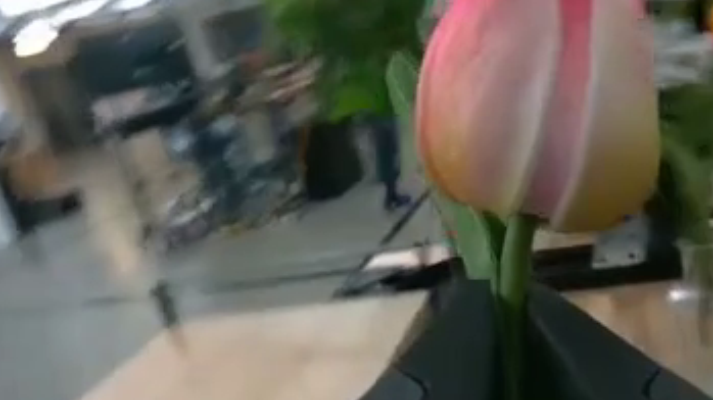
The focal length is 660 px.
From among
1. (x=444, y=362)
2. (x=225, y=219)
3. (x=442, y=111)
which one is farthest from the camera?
(x=225, y=219)

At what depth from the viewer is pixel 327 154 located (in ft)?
12.64

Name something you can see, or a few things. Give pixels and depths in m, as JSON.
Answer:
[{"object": "pink tulip", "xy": [534, 88], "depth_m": 0.089}]

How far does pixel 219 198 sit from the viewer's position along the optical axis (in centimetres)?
382.5

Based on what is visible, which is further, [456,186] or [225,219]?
[225,219]

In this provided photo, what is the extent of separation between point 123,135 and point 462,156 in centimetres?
384.4

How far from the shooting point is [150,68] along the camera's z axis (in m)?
3.68

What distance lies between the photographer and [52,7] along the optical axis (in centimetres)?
360.8

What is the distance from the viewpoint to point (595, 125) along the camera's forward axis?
0.288ft

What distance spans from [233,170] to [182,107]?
0.43 metres

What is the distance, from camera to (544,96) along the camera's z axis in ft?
0.29

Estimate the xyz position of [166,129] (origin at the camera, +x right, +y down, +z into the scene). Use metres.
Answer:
(-1.007, -0.381, 3.737)

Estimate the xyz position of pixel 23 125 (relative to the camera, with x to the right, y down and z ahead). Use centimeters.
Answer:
(-176.9, -40.2, 381.4)

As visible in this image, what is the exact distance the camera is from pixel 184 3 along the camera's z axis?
12.027 feet

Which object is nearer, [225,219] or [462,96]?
[462,96]

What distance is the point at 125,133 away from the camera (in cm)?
371.7

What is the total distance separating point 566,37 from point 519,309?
3.9 cm

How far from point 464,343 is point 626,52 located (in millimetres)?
47
